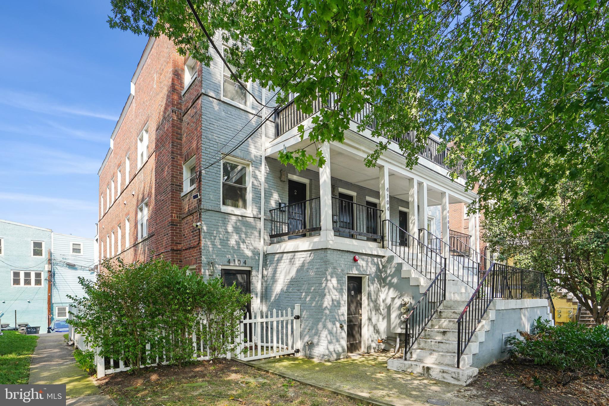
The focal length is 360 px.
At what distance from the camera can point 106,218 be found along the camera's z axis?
21141 mm

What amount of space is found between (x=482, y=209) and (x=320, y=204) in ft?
13.2

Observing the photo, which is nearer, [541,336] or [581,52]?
[581,52]

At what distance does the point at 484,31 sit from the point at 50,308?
30.9 m

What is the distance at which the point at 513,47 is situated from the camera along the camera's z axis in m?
6.31

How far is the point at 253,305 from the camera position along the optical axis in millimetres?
10250

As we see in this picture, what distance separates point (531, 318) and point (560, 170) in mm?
6163

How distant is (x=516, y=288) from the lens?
9.53 metres

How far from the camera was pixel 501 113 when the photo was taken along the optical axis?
22.6ft

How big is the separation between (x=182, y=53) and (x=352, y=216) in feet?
26.8

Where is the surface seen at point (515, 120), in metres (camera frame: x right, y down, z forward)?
(3.66, -1.43, 6.23)

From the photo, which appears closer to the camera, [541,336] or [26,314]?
[541,336]

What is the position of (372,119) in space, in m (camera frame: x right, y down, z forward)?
(1.70, -2.08, 8.92)

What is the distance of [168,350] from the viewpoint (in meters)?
6.91

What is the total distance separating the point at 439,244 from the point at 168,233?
11795 millimetres

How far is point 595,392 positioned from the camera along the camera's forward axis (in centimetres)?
632

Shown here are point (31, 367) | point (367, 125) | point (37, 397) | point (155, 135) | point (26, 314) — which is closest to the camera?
point (37, 397)

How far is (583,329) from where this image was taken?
9133 millimetres

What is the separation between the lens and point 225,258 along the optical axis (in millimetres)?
9820

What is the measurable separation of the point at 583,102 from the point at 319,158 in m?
3.84

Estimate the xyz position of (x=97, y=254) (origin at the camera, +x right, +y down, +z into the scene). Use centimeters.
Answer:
(-1504, 373, 2603)

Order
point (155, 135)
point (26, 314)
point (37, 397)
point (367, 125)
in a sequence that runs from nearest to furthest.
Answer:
point (37, 397) < point (367, 125) < point (155, 135) < point (26, 314)

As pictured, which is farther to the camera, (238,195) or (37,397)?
(238,195)
